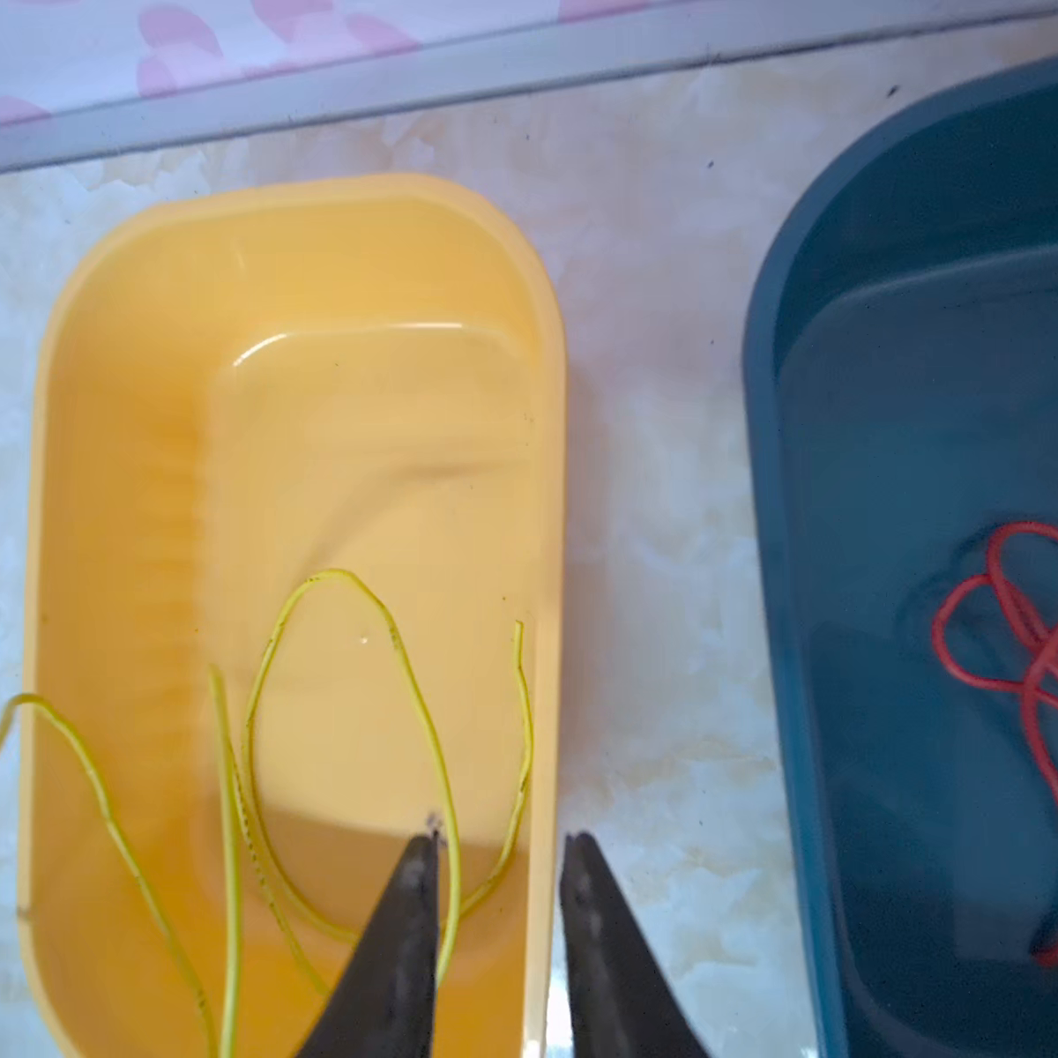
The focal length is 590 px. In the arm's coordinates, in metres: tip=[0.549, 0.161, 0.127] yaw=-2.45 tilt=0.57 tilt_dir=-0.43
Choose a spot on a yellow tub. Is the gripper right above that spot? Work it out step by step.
Yellow tub: at (304, 376)
Spot straight below the gripper: (544, 770)
Gap right in the image ≈ -0.102 m
Gap up in the image ≈ 0.112 m
Image right, in the arm's axes = (cos(yaw), sin(yaw)) = (cos(-2.45), sin(-2.45)) = (-0.770, -0.638)
Image up, in the arm's axes = (-sin(yaw), cos(yaw)) = (0.638, -0.770)
Move = gap right × image right + gap up × image up = -0.102 × (-0.770, -0.638) + 0.112 × (0.638, -0.770) = (0.150, -0.021) m
New position = tip + move = (0.549, 0.161) + (0.150, -0.021) = (0.699, 0.140) m
Distance to move = √(0.150² + (-0.021)²) = 0.151 m
Lined up (within 0.02 m)? 0.151 ≥ 0.02, so no
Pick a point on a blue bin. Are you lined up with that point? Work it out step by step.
Blue bin: at (1051, 306)
Spot straight below the gripper: (544, 770)
Gap right in the image ≈ 0.134 m
Gap up in the image ≈ 0.111 m
Image right, in the arm's axes = (cos(yaw), sin(yaw)) = (cos(-2.45), sin(-2.45)) = (-0.770, -0.638)
Image up, in the arm's axes = (-sin(yaw), cos(yaw)) = (0.638, -0.770)
Move = gap right × image right + gap up × image up = 0.134 × (-0.770, -0.638) + 0.111 × (0.638, -0.770) = (-0.032, -0.171) m
New position = tip + move = (0.549, 0.161) + (-0.032, -0.171) = (0.517, -0.010) m
Distance to move = √((-0.032)² + (-0.171)²) = 0.174 m
Lined up (within 0.02 m)? 0.174 ≥ 0.02, so no
